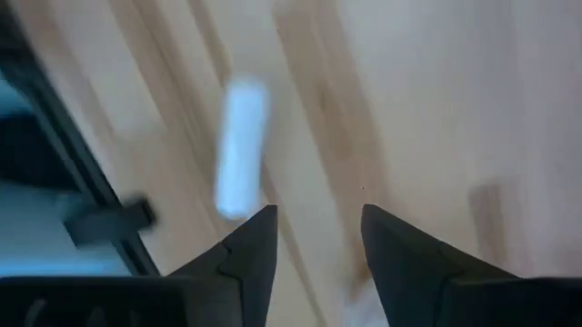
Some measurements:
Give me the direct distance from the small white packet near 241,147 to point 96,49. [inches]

4 inches

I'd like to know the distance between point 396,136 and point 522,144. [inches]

3 inches

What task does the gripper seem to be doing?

Reaching to pick something up

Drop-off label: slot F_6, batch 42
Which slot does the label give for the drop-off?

The label gives slot F_6.

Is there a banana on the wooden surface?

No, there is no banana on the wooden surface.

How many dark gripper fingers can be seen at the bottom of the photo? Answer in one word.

Two

